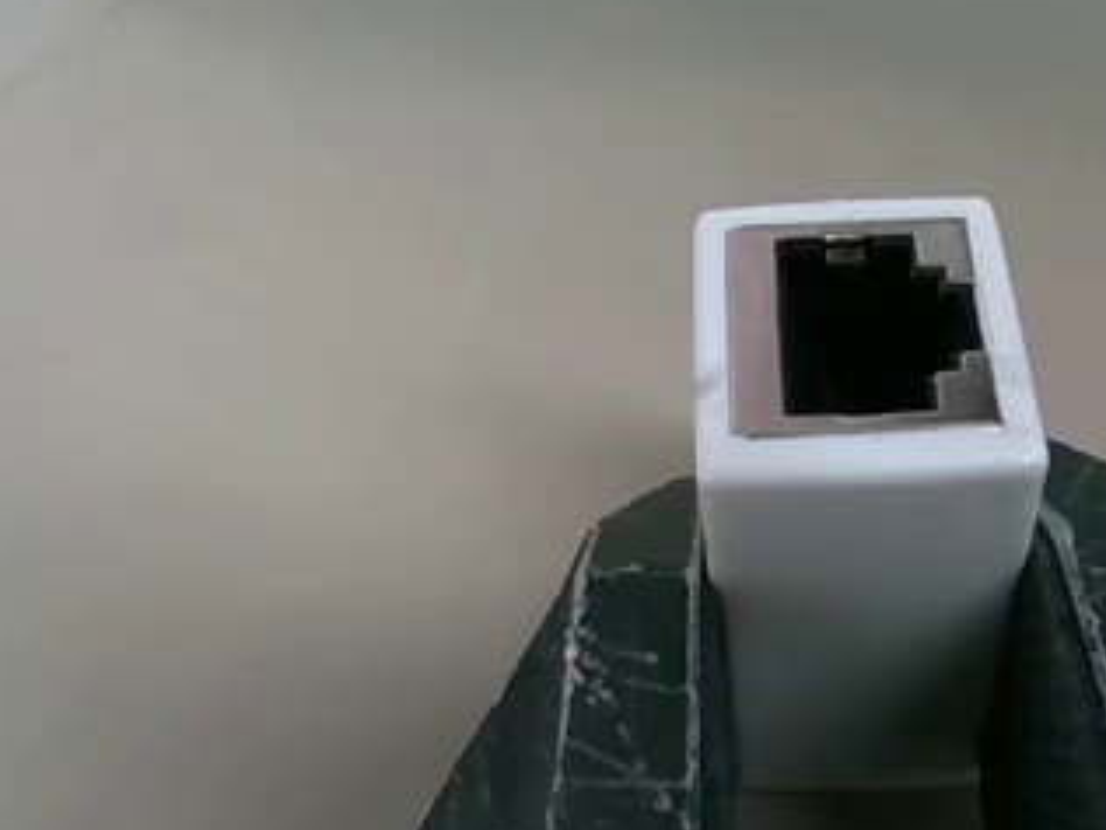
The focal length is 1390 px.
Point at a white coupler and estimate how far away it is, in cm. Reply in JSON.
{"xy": [862, 467], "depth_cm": 7.2}
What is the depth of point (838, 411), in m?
0.089
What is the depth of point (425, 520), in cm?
10.8
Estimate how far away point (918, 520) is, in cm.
7.3
